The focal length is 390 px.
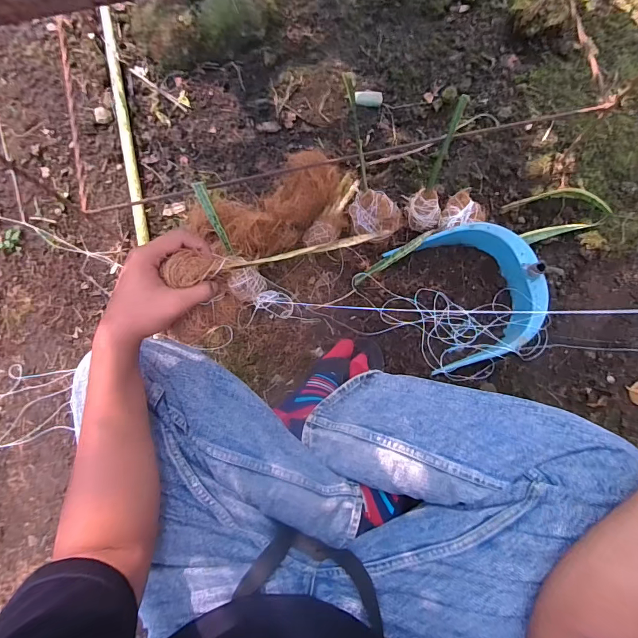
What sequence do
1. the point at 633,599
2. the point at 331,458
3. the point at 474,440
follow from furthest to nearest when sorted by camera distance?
1. the point at 331,458
2. the point at 474,440
3. the point at 633,599

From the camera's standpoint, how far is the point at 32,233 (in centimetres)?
79.1

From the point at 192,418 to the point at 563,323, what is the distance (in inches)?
27.29

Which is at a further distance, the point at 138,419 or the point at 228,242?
the point at 228,242

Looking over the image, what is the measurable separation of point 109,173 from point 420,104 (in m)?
0.669

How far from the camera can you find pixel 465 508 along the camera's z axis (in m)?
0.494

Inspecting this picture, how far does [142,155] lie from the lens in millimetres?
816

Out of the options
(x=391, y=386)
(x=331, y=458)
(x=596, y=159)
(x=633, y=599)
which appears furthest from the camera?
(x=596, y=159)

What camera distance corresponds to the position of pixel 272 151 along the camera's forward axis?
82.3 centimetres

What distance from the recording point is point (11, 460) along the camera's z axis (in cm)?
71.3

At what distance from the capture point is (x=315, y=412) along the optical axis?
592mm

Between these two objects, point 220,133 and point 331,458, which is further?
point 220,133

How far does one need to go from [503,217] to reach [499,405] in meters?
0.432

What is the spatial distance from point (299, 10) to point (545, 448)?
98.6 centimetres

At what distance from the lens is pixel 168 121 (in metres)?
0.837

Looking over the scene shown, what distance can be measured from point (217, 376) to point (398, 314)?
0.343 metres

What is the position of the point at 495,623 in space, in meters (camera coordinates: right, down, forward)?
(0.196, 0.338, 0.436)

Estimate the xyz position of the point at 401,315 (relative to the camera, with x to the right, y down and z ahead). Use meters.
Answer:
(0.152, -0.006, 0.718)

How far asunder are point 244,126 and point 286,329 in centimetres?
44.9

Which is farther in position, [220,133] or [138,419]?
[220,133]

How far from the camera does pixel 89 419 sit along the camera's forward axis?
0.396 meters

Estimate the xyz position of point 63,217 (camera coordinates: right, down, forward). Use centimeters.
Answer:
(-52.5, -20.9, 80.7)

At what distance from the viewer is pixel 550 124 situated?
821 millimetres
